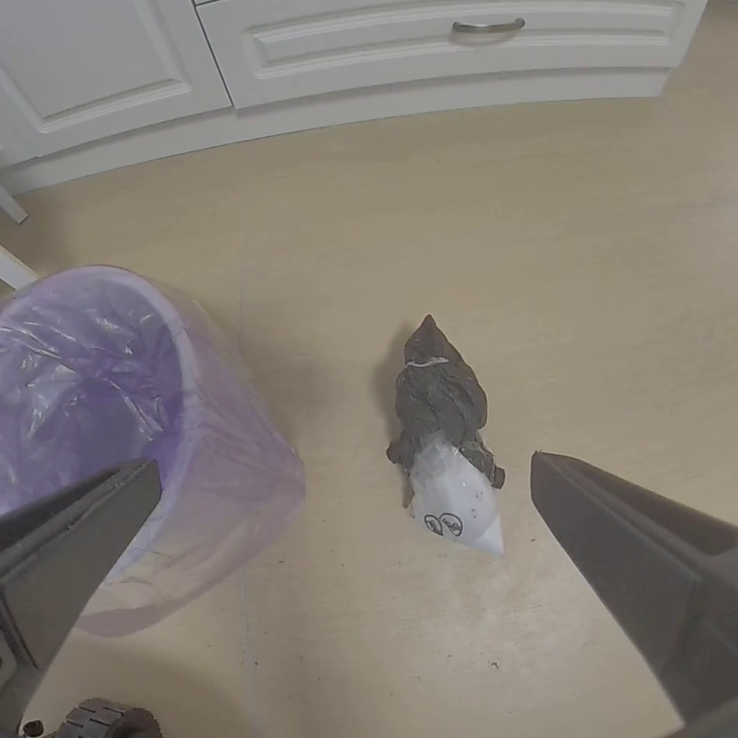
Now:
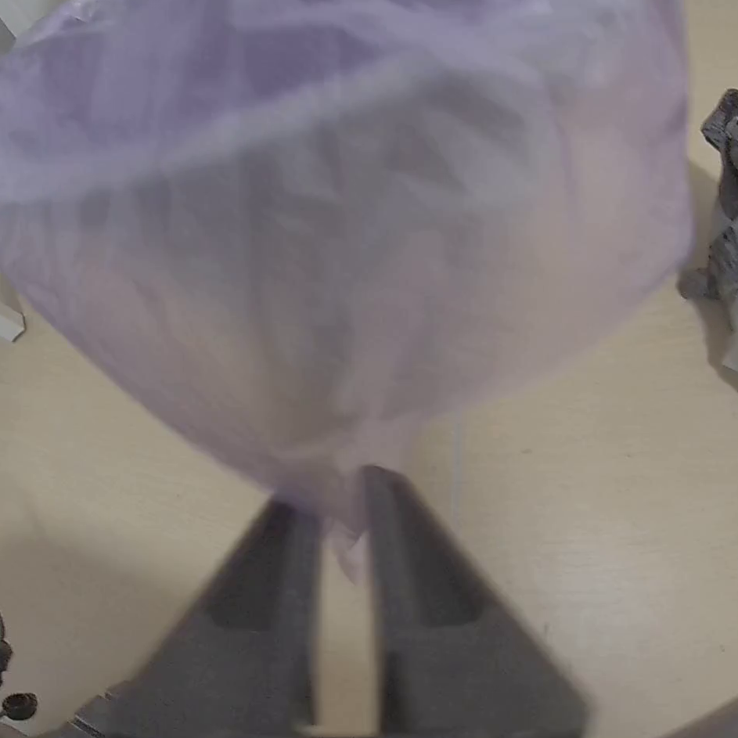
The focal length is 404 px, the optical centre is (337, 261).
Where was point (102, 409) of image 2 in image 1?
hidden
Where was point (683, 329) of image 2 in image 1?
[388, 482]
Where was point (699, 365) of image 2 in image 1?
[396, 507]
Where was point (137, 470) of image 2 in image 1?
hidden
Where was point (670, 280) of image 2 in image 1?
[381, 448]
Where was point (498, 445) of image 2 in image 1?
[263, 558]
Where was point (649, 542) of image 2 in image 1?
[356, 615]
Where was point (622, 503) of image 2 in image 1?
[337, 592]
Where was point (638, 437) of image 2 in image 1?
[347, 554]
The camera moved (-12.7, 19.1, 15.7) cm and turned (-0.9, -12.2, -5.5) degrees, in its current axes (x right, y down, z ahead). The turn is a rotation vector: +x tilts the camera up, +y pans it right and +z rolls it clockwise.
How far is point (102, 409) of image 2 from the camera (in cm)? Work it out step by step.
Match in image 1: hidden, so can't triangulate
Estimated depth ≈ 31.0 cm
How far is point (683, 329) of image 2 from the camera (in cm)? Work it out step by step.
Match in image 1: (388, 482)
Lens distortion: too large to triangulate
Estimated depth ≈ 22.6 cm
